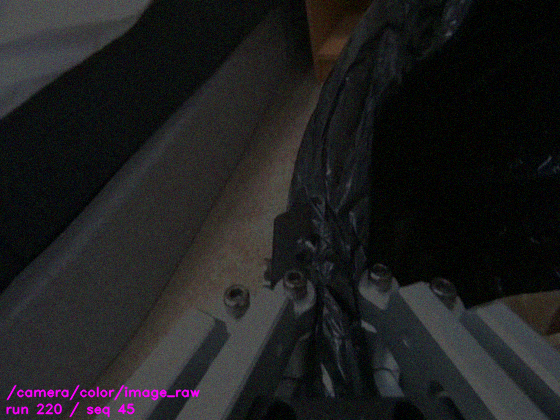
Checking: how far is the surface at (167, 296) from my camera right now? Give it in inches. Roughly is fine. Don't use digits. Twenty-two inches.
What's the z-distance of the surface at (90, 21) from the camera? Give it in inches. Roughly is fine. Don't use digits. Fifteen inches.
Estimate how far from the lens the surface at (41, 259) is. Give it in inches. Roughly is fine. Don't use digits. Fifteen inches.
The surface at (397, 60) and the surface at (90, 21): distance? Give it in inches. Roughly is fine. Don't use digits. Sixteen inches.
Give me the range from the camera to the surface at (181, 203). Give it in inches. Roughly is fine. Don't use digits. Twenty-two inches.
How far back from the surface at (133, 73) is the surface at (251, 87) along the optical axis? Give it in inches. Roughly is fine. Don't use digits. Twelve inches.
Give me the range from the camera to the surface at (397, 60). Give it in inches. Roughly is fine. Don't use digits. Five inches.
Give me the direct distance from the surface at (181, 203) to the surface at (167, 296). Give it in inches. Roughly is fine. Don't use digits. Five inches.
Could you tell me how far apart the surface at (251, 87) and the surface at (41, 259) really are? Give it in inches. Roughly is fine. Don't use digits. Twenty-one inches.
